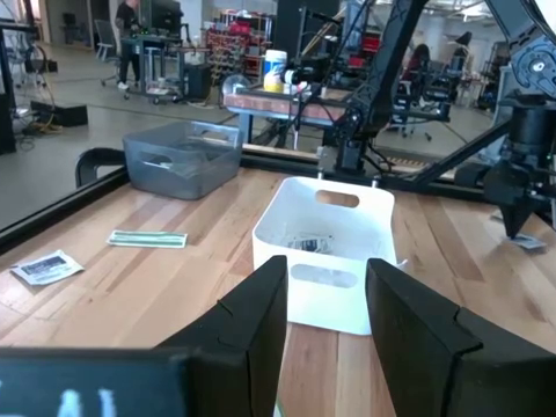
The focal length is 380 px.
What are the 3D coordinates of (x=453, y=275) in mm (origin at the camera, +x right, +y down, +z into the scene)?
(218, 83, 453)

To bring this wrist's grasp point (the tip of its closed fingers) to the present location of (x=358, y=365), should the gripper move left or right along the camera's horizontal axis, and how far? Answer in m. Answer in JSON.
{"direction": "right", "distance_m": 0.051}

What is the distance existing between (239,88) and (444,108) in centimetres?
101.5

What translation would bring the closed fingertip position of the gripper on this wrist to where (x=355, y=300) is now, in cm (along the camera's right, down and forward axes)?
(5.0, 5.9, 21.2)

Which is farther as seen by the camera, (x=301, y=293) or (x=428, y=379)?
(x=301, y=293)

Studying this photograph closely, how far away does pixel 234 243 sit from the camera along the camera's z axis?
483 mm

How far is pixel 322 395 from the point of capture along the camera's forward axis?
277 mm

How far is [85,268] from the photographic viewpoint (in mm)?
408

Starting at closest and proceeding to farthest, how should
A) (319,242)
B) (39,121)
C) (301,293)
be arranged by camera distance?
(301,293) → (319,242) → (39,121)

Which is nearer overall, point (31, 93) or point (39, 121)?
point (39, 121)

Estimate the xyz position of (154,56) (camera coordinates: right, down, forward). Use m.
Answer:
(-1.437, -1.781, 4.485)

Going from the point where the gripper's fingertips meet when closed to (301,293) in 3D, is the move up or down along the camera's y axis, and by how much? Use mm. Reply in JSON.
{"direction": "down", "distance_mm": 55}

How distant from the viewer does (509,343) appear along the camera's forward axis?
0.192ft

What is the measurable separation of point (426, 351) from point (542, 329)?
399 mm

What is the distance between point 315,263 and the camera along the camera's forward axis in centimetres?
31.3

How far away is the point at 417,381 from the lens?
0.071 meters

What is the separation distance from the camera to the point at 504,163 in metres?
0.513

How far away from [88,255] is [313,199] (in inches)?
10.79

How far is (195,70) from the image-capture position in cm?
441.4

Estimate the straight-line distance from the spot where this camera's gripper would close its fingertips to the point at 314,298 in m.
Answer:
0.230

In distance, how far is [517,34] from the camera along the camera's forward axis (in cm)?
48.2

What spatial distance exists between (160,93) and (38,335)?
4621 millimetres

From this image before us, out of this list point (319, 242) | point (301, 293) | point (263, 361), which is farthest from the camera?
point (319, 242)

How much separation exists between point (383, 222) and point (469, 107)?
4.434m

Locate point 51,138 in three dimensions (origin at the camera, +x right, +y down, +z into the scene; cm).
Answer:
(-219.0, -67.8, 375.6)

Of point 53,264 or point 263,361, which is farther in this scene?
point 53,264

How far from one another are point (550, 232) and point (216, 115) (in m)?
3.931
